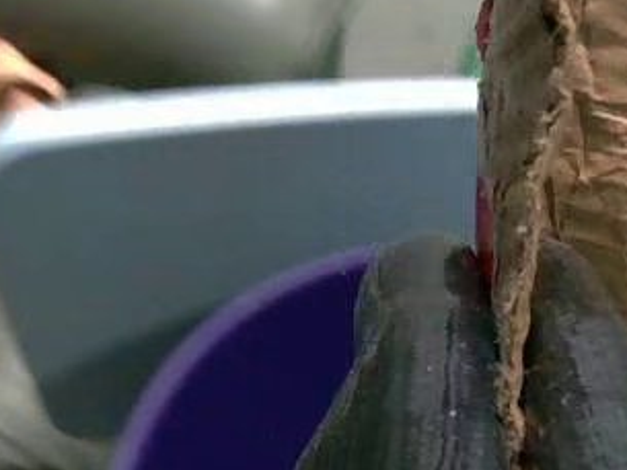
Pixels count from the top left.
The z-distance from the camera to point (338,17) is 0.73 m.
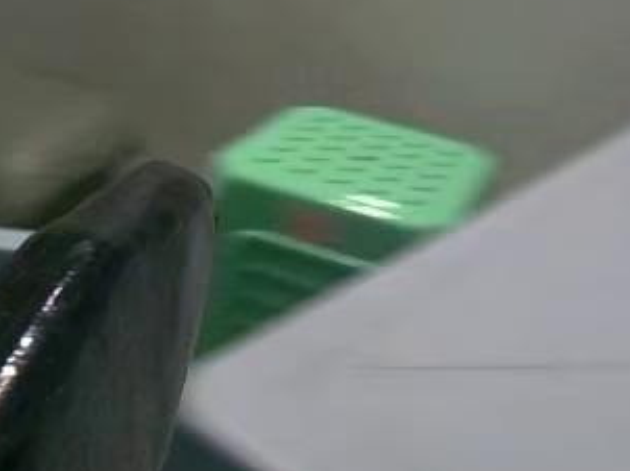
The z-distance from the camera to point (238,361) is 0.33 m.
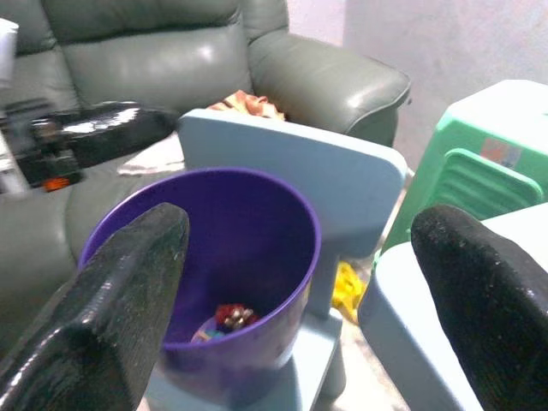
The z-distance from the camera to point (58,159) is 0.22 m.
